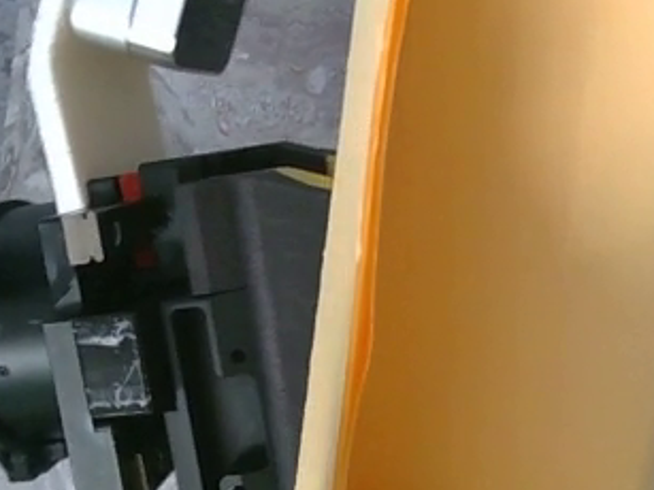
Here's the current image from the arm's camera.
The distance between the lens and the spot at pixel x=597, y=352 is 8.7 centimeters.
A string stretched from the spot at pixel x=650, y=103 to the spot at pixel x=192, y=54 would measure 10.4 centimeters.
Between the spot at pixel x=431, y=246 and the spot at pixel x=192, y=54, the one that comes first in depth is the spot at pixel x=431, y=246.
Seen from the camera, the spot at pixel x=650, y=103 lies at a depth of 8.3 centimeters.
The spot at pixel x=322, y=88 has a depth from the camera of 29.5 centimeters.
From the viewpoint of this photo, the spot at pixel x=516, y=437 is 8.9 centimeters away.
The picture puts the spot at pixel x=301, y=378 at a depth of 14.7 centimeters.
